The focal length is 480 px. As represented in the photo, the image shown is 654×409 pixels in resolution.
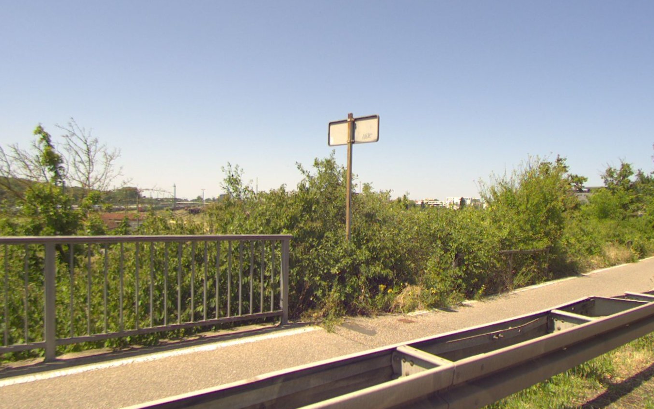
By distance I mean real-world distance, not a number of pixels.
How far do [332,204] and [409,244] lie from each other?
1.36 metres

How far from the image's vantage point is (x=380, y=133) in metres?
6.34

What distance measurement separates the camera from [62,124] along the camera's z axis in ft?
30.0

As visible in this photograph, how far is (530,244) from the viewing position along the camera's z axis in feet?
36.3

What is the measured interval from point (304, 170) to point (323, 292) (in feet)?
6.26

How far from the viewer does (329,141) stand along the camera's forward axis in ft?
23.1

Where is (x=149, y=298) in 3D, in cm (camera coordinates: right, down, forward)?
(-212, 108, 572)

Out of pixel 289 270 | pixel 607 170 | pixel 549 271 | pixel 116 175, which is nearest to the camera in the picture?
pixel 289 270

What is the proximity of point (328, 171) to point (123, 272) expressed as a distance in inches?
139

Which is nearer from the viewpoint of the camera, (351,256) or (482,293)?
(351,256)

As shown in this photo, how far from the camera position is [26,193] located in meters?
8.16

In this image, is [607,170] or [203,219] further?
[607,170]

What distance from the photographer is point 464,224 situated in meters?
8.38

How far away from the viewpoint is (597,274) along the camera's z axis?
12598 mm

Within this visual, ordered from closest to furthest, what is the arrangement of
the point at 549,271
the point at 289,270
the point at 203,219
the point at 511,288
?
the point at 289,270
the point at 203,219
the point at 511,288
the point at 549,271

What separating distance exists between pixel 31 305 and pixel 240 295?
207cm

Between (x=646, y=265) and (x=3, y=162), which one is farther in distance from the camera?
(x=646, y=265)

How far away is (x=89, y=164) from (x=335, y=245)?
599cm

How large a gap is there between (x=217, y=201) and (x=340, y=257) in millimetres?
1926

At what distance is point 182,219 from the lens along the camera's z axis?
637 centimetres

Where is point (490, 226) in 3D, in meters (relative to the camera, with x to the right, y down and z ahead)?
(3.09, 0.40, 9.06)

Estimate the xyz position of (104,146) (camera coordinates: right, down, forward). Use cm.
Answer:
(-509, -127, 1110)

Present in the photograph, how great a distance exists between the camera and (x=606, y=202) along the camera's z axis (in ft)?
85.7
